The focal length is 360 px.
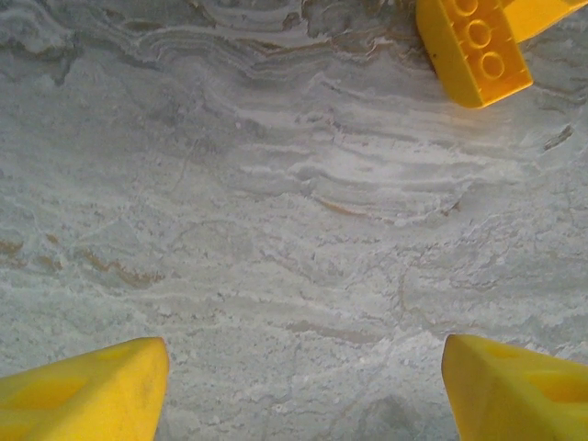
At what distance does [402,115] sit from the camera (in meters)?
0.179

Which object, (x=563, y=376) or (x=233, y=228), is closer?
(x=563, y=376)

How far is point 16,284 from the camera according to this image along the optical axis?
0.139 m

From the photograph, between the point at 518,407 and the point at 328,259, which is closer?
the point at 518,407

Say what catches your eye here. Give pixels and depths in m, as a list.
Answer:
- yellow lego (473, 46): 0.166 m

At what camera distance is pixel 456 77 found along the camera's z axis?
0.558 feet

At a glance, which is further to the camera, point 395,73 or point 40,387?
point 395,73

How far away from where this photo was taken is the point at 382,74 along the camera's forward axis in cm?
17.7

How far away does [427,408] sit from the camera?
6.94 inches

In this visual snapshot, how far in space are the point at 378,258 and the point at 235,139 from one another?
0.087m

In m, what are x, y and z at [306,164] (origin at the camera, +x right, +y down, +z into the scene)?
(0.004, -0.026, 0.167)

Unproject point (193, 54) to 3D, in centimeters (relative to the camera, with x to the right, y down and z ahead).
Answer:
(-4.6, -7.3, 15.7)

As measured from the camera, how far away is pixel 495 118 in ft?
0.627

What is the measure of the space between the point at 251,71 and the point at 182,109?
0.117 ft

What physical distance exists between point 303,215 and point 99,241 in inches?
3.40

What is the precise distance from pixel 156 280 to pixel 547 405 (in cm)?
13.6

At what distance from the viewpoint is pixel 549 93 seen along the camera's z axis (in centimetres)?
20.0

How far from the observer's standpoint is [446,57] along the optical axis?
17.0 centimetres
